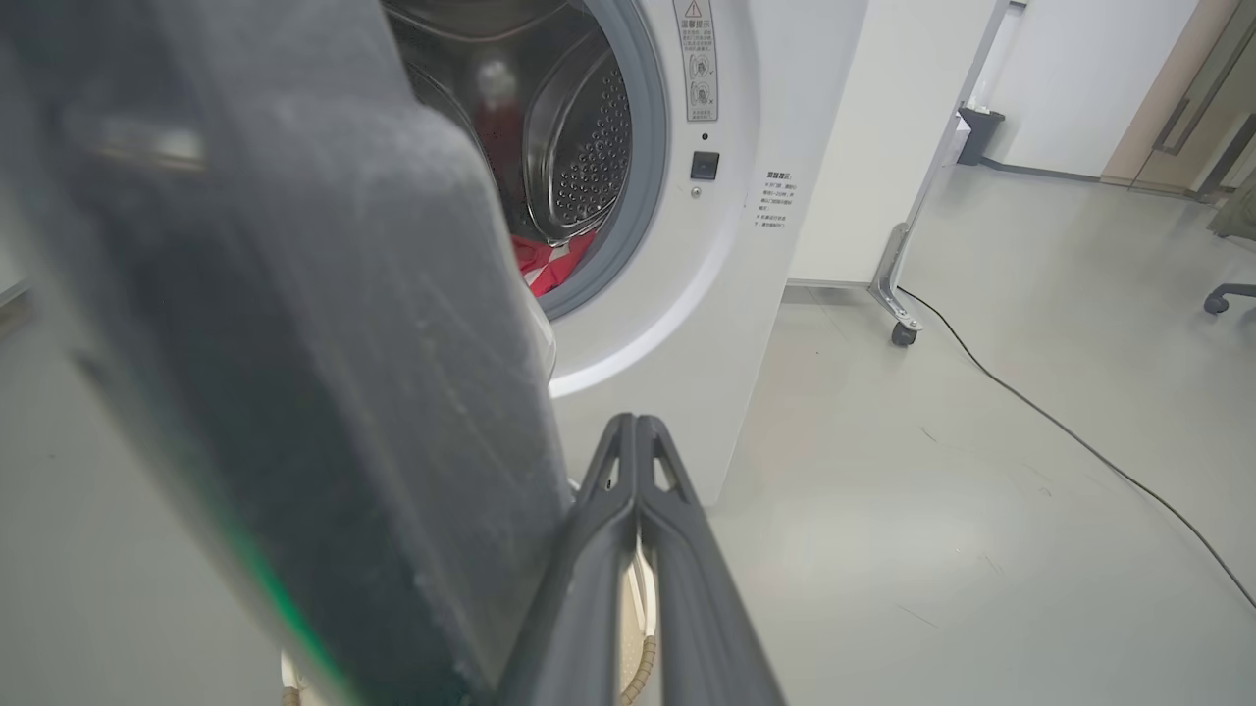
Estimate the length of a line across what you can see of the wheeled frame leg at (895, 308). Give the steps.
Real size: about 22.7 cm
Opposite edges: (887, 246), (900, 345)
Apparent size = sqrt((900 - 887)^2 + (345 - 246)^2) = 100 px
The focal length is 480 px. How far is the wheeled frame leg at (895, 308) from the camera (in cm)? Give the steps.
Depth = focal length * real size / apparent size = 480 * 22.7 / 100 = 109.0 cm
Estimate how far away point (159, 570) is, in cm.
49.6
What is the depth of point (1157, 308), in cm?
133.4
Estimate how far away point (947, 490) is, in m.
0.70
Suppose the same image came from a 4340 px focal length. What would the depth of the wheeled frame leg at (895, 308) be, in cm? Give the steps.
Depth = focal length * real size / apparent size = 4340 * 22.7 / 100 = 985.2 cm
